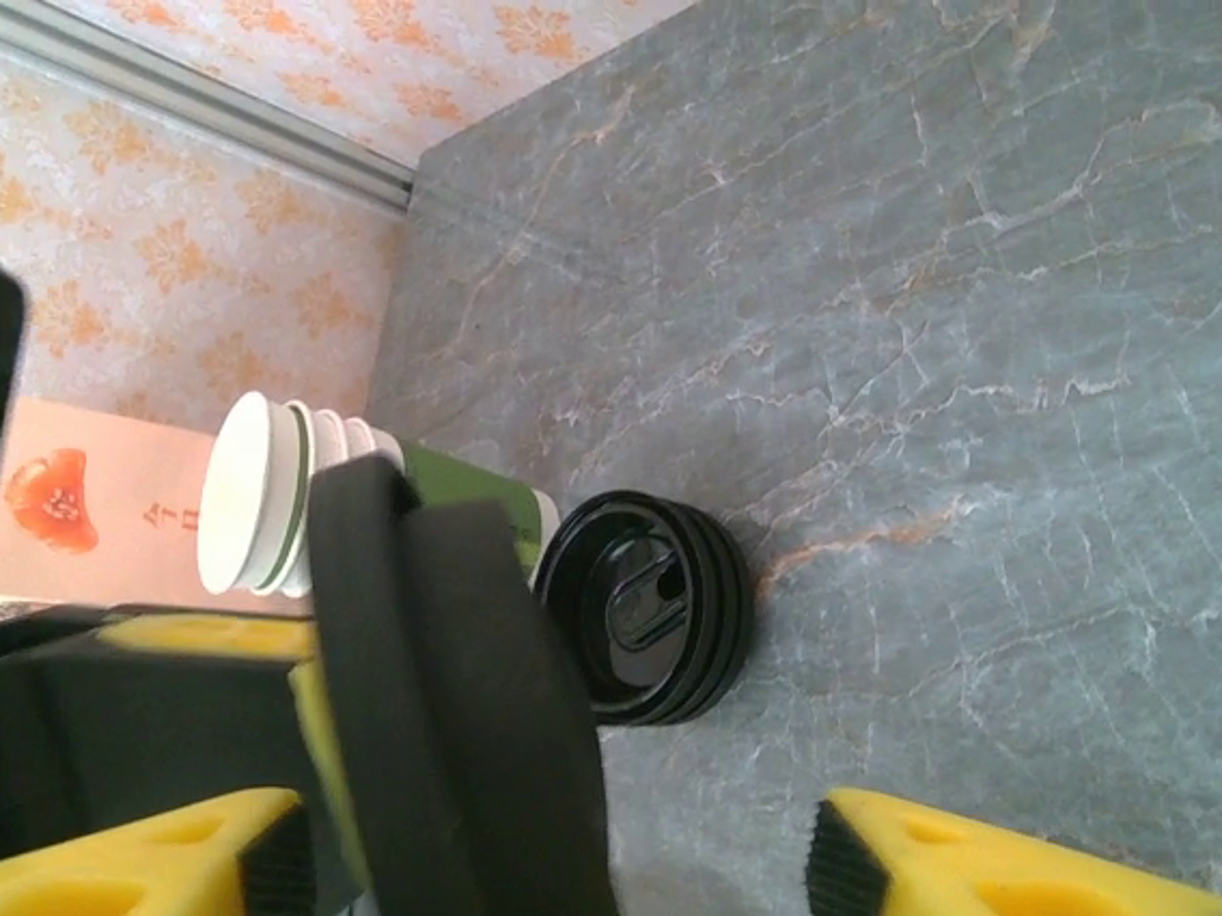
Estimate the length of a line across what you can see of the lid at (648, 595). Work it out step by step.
Real span ~ 9.0 cm
Endpoints: (601, 497), (705, 710)
Apparent span = sqrt((705 - 601)**2 + (710 - 497)**2) = 237 px
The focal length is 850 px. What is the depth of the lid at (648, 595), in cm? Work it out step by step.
Distance = focal length * real span / apparent span = 850 * 9.0 / 237 = 32.3 cm
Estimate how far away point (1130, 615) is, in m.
0.22
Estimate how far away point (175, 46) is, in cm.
60.0
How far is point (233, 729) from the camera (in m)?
0.12
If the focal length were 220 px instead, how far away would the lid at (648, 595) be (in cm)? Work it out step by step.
Distance = focal length * real span / apparent span = 220 * 9.0 / 237 = 8.4 cm
